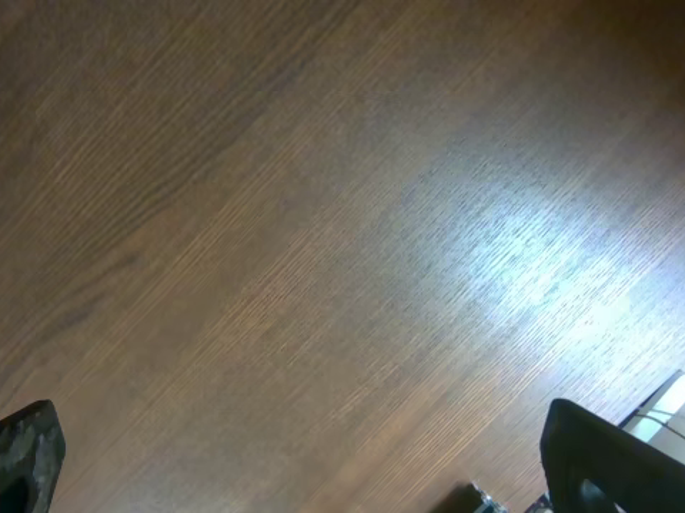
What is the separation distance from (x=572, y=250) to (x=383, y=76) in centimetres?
18.8

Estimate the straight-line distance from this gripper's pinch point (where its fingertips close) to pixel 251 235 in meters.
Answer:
0.218

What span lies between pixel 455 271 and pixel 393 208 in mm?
66

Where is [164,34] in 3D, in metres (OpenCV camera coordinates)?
(-0.104, -0.130, 0.261)

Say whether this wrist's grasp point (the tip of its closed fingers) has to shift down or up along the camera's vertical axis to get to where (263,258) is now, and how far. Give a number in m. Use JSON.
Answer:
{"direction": "up", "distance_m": 0.033}

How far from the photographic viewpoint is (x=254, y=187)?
0.963ft

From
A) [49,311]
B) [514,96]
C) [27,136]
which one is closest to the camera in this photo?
[27,136]

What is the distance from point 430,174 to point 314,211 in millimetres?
81

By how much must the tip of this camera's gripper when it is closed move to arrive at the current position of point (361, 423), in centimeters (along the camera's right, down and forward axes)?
(2.2, 9.2, 25.9)

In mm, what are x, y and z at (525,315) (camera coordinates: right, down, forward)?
(136, 44, 356)

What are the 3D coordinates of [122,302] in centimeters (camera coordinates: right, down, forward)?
(-14.6, 3.1, 29.5)

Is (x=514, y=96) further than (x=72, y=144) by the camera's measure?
Yes

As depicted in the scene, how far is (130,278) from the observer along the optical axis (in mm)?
292

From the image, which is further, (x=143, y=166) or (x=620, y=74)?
(x=620, y=74)

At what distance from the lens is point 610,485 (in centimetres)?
7.9

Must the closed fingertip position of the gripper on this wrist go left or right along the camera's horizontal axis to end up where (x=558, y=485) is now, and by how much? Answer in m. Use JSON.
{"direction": "right", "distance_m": 0.049}

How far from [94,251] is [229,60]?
146 mm

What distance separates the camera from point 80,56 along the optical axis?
25.5cm

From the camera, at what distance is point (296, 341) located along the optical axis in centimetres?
32.6

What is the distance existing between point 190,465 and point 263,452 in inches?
2.14

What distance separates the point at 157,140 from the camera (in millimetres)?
275

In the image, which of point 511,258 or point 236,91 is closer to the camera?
point 236,91

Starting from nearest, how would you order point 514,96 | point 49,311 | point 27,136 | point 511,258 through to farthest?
1. point 27,136
2. point 49,311
3. point 514,96
4. point 511,258

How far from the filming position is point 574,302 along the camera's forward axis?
0.362m

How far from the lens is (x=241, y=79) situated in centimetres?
27.6

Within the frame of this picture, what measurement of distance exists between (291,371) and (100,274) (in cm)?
14.6

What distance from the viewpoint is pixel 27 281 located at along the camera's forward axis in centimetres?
27.9
